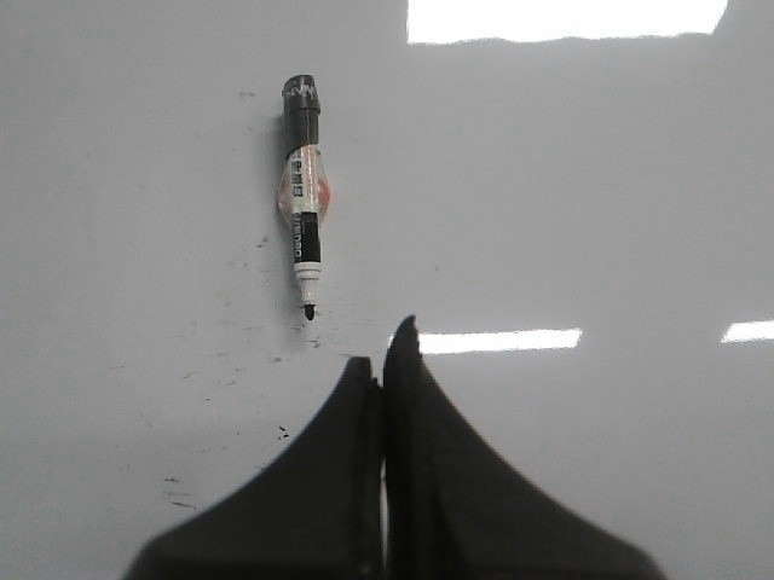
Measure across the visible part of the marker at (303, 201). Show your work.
Actual size ≈ 13.0 cm
Edge pixels: (303, 75), (303, 307)
Size in the image = 307 - 75 = 232 px
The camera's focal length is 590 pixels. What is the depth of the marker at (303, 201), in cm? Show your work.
Depth = focal length × actual size / size in the image = 590 × 13.0 / 232 = 33.1 cm
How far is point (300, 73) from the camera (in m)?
0.365
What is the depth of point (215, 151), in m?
0.352
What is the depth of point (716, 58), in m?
0.384
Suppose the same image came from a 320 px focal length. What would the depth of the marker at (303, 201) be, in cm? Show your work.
Depth = focal length × actual size / size in the image = 320 × 13.0 / 232 = 17.9 cm
